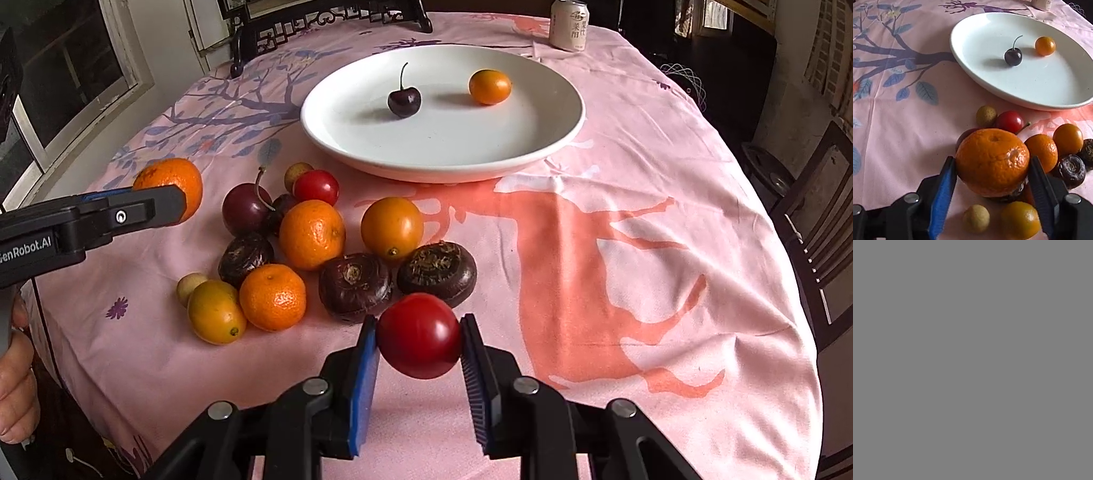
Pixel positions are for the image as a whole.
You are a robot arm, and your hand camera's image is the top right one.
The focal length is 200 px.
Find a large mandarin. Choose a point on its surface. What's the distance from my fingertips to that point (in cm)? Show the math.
Where the fingertips would meet: pixel (991, 161), depth ≈ 13.1 cm
Large mandarin: pixel (992, 161), depth ≈ 10.3 cm
Forward = object depth − fingertip depth = 10.3 − 13.1 = -2.8 cm
Right of the fingertips ≈ 0.1 cm
Down from the fingertips ≈ -0.8 cm
Straight-line distance = √(forward² + right² + down²) = √((-2.8)² + 0.1² + (-0.8)²) = 2.9 cm
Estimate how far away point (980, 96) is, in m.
0.261
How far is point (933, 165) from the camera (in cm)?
18.8
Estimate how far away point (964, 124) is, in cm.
22.9
